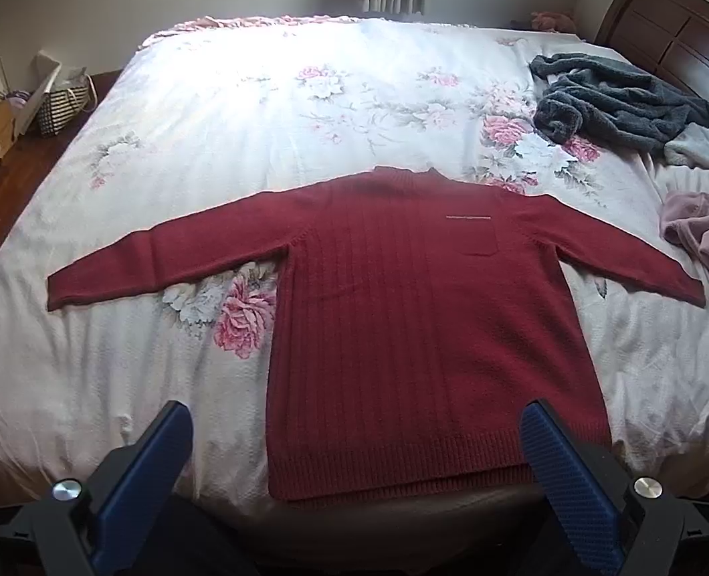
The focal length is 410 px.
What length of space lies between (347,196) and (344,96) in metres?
0.457

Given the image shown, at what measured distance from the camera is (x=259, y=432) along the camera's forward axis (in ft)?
1.575

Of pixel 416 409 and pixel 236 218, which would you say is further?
pixel 236 218

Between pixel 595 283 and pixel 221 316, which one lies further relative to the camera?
pixel 595 283

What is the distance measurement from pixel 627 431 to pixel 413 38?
4.618ft

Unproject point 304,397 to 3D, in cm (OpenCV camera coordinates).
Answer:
(-6.4, 13.7, 50.5)

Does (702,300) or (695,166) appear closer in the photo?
(702,300)

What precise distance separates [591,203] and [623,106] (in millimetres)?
440

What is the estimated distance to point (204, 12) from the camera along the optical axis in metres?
1.713

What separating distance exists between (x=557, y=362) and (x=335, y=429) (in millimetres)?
333

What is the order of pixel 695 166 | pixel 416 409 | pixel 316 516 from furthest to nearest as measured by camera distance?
pixel 695 166
pixel 416 409
pixel 316 516

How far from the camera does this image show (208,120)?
0.916 m

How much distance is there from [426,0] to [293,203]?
1.660 meters

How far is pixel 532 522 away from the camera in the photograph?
496 millimetres

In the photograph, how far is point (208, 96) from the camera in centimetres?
99.3

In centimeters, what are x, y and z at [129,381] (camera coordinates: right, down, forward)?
(-30.7, 12.8, 49.1)

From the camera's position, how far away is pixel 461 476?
17.94 inches

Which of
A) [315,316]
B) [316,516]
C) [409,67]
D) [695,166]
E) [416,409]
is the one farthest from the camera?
[409,67]

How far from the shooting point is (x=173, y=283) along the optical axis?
59.6cm

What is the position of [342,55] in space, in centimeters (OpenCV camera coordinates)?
(-4.1, -75.4, 118.8)

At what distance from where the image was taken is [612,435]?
468mm

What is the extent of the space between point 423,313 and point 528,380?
0.594ft

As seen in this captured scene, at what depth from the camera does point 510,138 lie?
0.920 m
